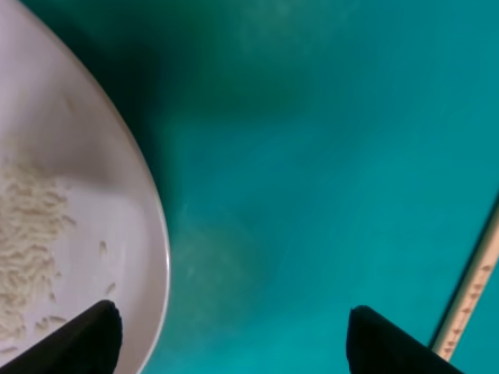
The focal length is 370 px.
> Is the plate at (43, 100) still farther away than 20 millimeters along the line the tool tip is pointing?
yes
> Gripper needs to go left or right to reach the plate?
left
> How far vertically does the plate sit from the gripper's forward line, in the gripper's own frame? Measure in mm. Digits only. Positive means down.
-49
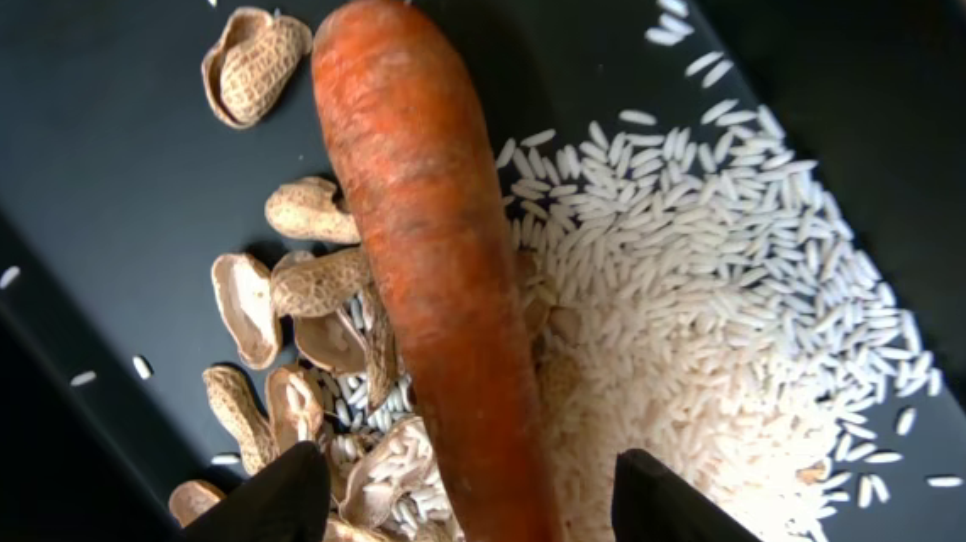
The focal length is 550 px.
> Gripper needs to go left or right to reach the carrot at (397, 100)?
left
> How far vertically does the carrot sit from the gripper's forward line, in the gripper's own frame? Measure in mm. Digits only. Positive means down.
-59
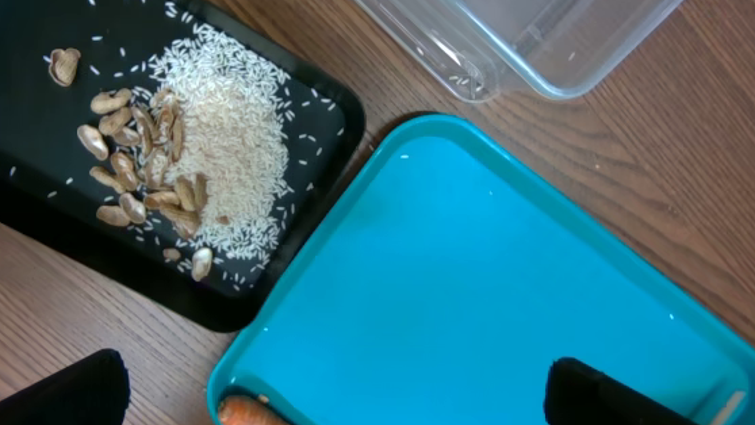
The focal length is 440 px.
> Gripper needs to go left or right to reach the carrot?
left
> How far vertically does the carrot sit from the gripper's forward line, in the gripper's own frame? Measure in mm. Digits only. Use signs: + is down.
+211
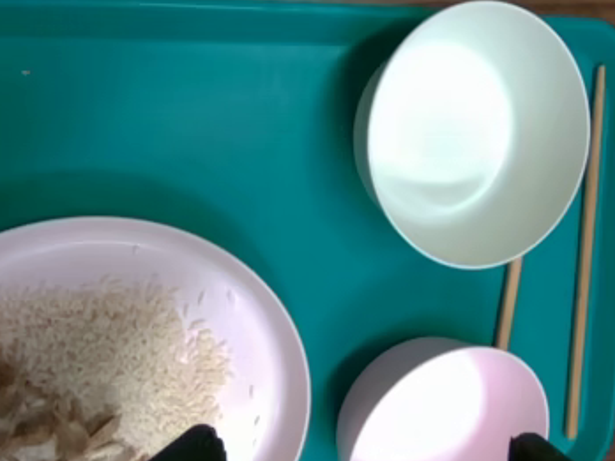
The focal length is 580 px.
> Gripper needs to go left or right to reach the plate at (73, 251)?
left
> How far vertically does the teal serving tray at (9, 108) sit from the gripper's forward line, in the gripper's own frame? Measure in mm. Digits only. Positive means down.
-25
